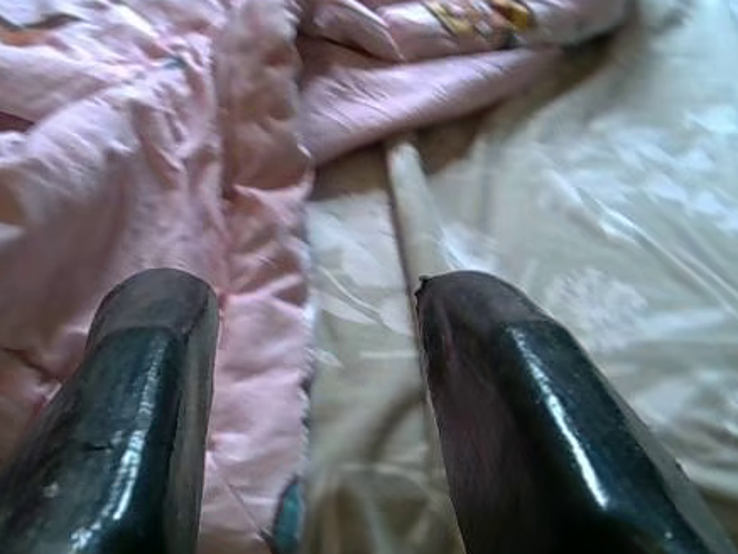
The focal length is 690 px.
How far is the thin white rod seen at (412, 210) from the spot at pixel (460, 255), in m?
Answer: It's about 0.041 metres.
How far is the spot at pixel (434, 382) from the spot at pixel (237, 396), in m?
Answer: It's about 0.256 metres.
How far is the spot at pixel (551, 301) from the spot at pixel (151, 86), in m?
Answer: It's about 0.274 metres.
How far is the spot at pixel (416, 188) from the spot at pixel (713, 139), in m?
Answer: It's about 0.234 metres.
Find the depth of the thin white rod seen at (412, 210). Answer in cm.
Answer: Estimated at 43.1 centimetres.
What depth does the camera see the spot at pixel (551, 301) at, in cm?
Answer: Its depth is about 41.0 centimetres.
